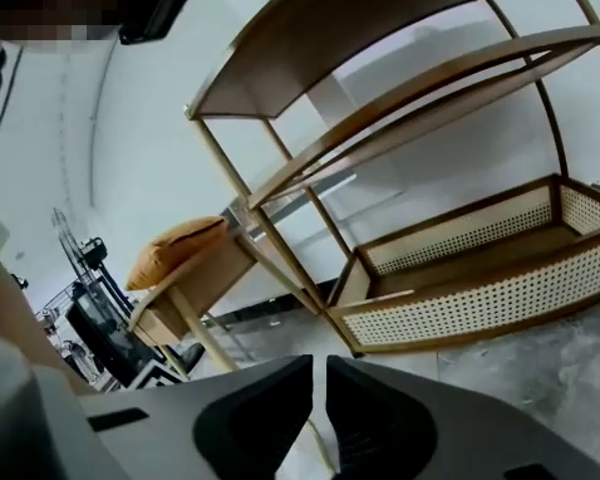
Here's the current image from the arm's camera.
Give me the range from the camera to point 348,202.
54.9 cm.
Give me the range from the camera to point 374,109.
18.0 cm.
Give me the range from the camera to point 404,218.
50.7 cm.
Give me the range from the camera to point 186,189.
110.1 cm.
